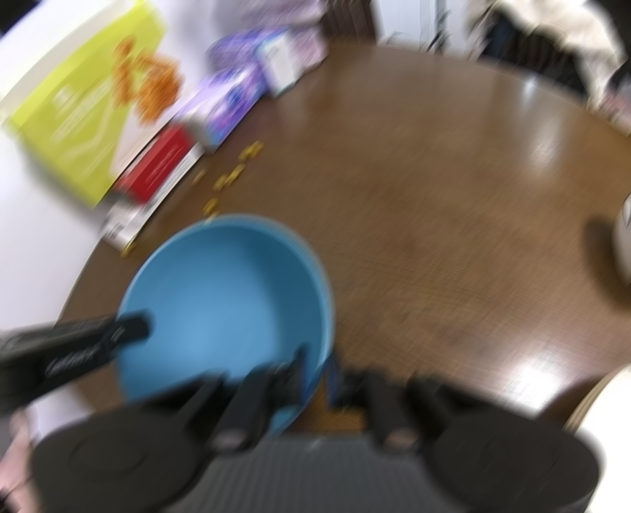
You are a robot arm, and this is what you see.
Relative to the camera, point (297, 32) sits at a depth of 35.4 cm.
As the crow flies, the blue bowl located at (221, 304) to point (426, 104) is 37.1 cm.
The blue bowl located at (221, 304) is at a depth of 20.7 cm.
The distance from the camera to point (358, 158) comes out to 30.3 cm.
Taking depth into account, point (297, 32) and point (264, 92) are 12.8 cm apart.
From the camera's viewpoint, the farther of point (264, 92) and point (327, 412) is point (264, 92).
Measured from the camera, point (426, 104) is 33.5 cm away.
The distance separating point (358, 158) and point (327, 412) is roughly 25.8 cm.
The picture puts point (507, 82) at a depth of 35.0 cm.
